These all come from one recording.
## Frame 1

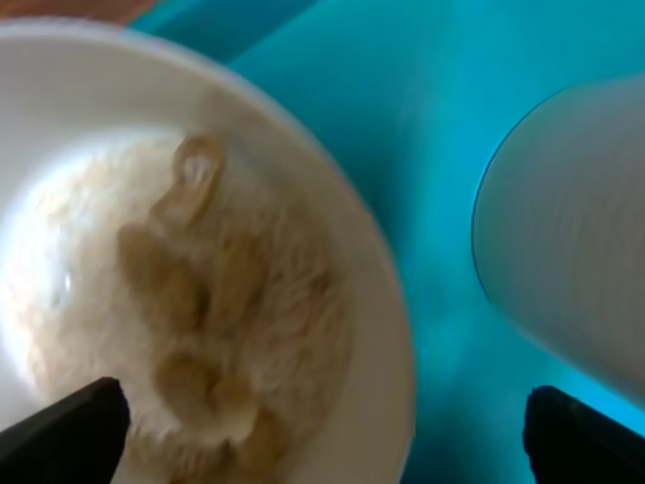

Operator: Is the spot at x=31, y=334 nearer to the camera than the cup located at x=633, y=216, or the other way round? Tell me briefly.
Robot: It's the cup located at x=633, y=216.
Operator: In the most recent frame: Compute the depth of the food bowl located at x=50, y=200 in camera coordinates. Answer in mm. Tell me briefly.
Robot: The depth is 119mm.
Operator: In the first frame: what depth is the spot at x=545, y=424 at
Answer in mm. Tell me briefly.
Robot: 87mm.
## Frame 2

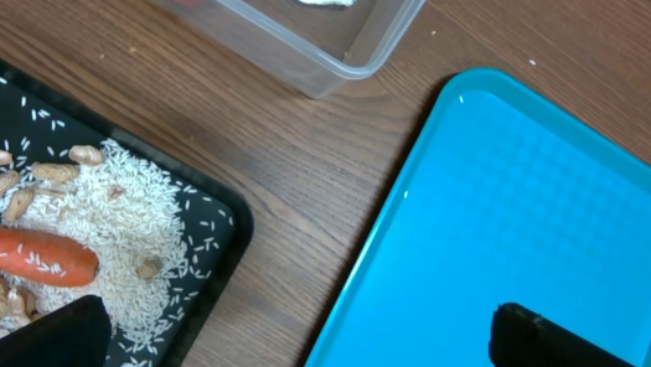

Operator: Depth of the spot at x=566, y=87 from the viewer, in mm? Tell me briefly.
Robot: I'd estimate 382mm.
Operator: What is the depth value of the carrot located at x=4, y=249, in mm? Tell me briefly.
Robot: Roughly 239mm.
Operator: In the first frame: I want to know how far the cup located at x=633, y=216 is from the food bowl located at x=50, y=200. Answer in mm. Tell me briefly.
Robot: Around 130mm.
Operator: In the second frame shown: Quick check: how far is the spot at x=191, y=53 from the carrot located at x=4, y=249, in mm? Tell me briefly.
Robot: ~181mm
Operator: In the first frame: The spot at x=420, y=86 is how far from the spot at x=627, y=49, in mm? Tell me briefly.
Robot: Around 52mm.
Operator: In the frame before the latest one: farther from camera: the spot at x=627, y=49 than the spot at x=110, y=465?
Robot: Yes
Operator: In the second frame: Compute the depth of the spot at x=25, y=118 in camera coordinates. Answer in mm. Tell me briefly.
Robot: The camera is 263mm from the spot at x=25, y=118.
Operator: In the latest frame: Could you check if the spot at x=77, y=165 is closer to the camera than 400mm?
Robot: Yes
